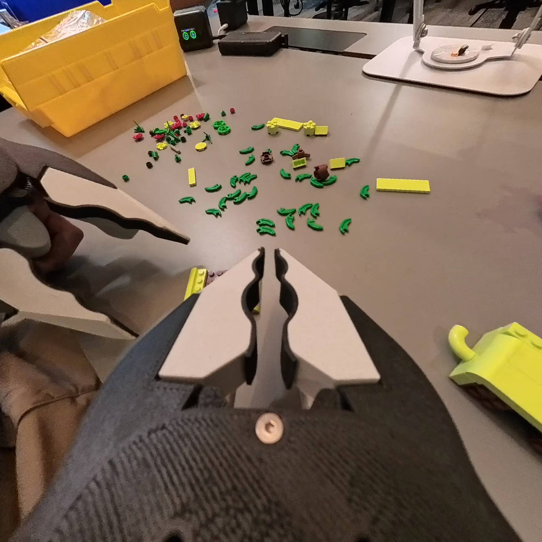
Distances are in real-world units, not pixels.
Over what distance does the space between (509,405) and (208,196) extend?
28.8cm

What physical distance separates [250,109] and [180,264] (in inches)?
11.45

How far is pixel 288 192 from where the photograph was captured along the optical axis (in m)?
0.250

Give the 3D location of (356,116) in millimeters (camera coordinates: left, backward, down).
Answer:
(-117, -310, -210)

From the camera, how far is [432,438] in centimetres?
5.2

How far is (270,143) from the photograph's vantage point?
0.993 ft

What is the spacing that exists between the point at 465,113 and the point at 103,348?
18.29 inches

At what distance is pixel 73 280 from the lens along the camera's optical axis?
8.74 inches

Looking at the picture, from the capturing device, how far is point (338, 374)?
65 mm

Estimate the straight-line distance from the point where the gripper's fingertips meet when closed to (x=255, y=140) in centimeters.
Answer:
22.9

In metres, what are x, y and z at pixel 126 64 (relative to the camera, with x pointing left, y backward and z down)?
(0.246, -0.386, -0.351)

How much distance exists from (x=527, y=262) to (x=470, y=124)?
0.646ft

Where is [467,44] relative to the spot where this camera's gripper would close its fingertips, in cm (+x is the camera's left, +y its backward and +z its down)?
(-28.7, -18.0, -31.7)

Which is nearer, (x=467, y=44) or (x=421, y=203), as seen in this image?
(x=421, y=203)

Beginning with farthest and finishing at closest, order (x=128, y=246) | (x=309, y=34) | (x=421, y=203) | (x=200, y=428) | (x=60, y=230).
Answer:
(x=309, y=34) > (x=128, y=246) > (x=421, y=203) > (x=60, y=230) > (x=200, y=428)

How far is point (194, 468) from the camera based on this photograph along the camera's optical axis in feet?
0.144

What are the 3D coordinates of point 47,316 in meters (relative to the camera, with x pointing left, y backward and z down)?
(0.136, -0.138, 0.027)

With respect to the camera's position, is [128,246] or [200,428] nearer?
[200,428]

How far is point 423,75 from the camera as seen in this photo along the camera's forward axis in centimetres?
33.5

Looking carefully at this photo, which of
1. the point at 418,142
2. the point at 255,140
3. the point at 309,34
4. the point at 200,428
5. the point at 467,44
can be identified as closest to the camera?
the point at 200,428

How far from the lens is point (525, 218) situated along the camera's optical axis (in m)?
0.194

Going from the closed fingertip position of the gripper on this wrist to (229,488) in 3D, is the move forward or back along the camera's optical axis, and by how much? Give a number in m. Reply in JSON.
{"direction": "back", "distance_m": 0.111}

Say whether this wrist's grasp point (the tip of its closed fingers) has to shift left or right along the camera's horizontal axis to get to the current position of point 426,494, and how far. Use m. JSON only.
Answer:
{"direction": "right", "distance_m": 0.028}

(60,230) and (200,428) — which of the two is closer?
(200,428)

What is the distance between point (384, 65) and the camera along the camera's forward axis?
37.1cm

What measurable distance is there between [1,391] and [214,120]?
389 mm

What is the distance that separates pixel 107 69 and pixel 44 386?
474 mm
